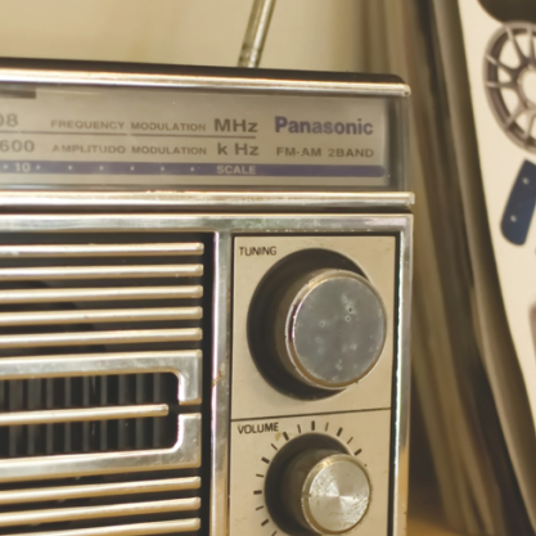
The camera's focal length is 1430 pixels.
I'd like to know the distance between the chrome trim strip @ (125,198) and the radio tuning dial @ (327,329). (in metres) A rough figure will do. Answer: That's roughly 0.06 m.
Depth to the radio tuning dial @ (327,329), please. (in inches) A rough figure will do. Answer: Approximately 14 in.
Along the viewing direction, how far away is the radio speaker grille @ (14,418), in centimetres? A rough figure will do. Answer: The camera is 33 cm from the radio speaker grille @ (14,418).
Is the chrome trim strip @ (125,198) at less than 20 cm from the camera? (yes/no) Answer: No
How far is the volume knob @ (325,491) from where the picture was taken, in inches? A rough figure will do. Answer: Maybe 14 in.
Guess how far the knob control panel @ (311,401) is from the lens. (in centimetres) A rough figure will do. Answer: That's 36 cm.
